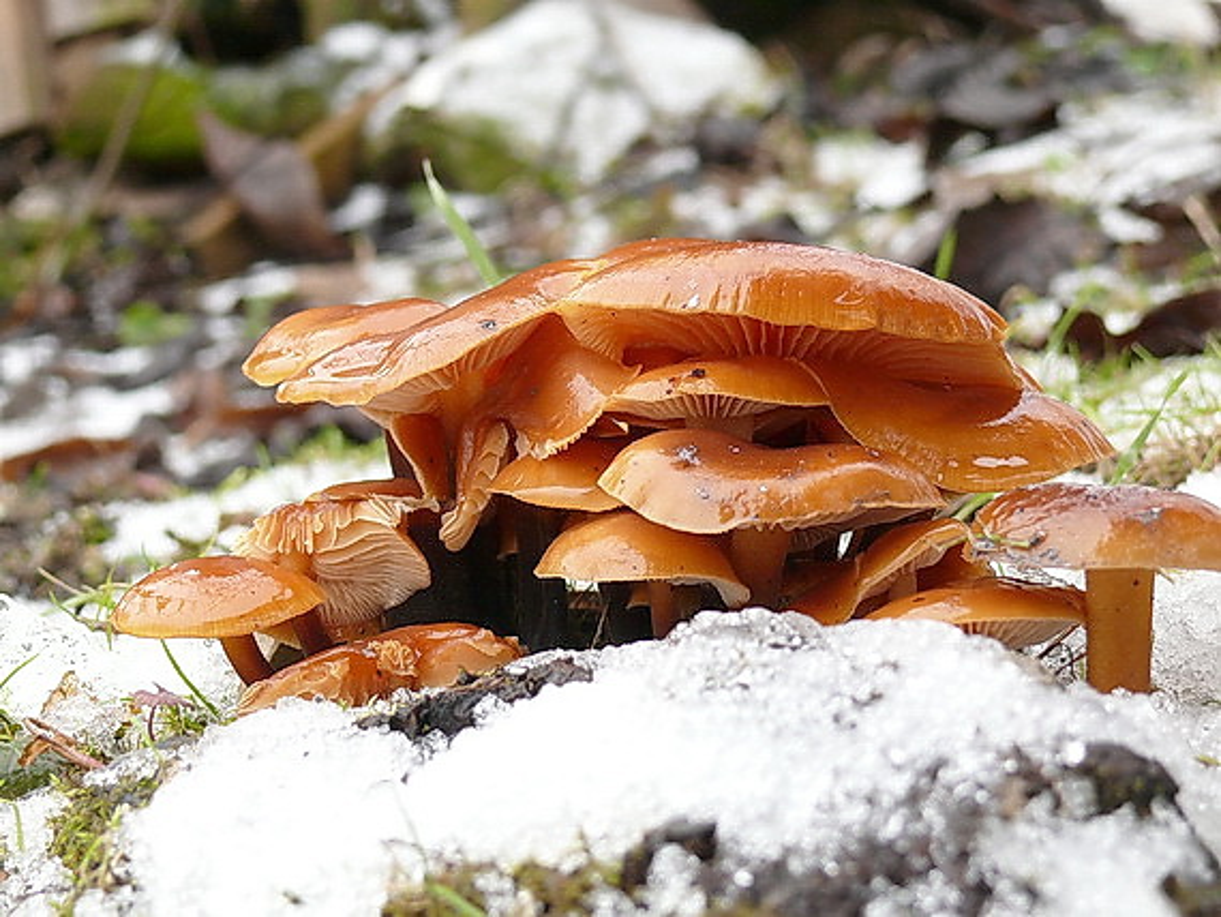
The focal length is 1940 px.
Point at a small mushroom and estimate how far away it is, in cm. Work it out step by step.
Position in the image: (761, 493)
Endpoints: (598, 485), (941, 498)
Size in pixels = √((941 − 598)² + (498 − 485)²) = 343 px
Actual size ≈ 4.6 cm
Distance from the camera = focal length × actual size / size in pixels = 1940 × 4.6 / 343 = 26.0 cm
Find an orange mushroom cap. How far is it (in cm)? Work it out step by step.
Position in the image: (787, 309)
Endpoints: (568, 292), (1001, 331)
Size in pixels = √((1001 − 568)² + (331 − 292)²) = 435 px
Actual size ≈ 5.9 cm
Distance from the camera = focal length × actual size / size in pixels = 1940 × 5.9 / 435 = 26.3 cm
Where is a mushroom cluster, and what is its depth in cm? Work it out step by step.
Position in the image: (680, 453)
Endpoints: (255, 523), (1110, 453)
Size in pixels = √((1110 − 255)² + (523 − 453)²) = 858 px
Actual size ≈ 12.3 cm
Distance from the camera = focal length × actual size / size in pixels = 1940 × 12.3 / 858 = 27.8 cm
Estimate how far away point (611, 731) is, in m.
0.24
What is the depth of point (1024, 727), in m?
0.23
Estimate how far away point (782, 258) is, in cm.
26.4
